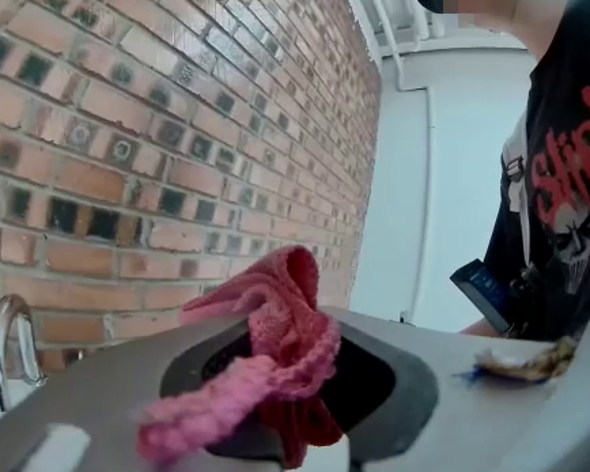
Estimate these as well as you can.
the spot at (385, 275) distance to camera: 1.190 m
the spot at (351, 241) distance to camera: 1.140 m
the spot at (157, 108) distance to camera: 0.281 m
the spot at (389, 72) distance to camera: 1.212 m
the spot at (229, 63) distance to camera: 0.353 m
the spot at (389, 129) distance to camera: 1.218 m
